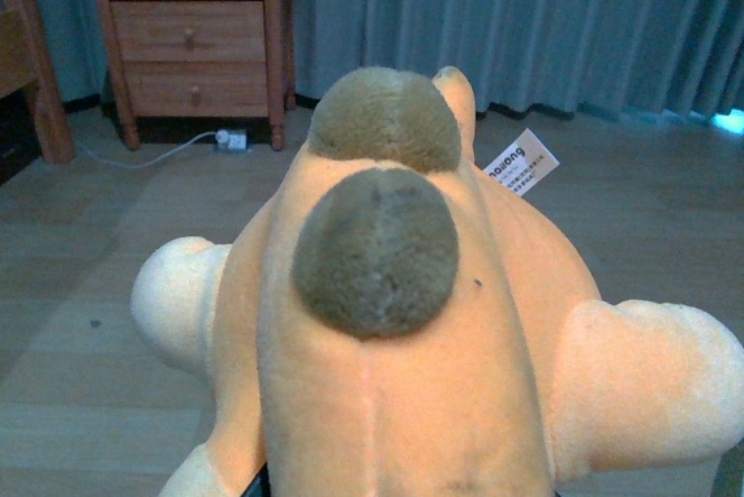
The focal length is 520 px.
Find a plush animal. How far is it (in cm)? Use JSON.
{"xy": [403, 341], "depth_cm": 6.8}
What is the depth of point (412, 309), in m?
0.066
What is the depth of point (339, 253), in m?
0.067
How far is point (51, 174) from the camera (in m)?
1.325
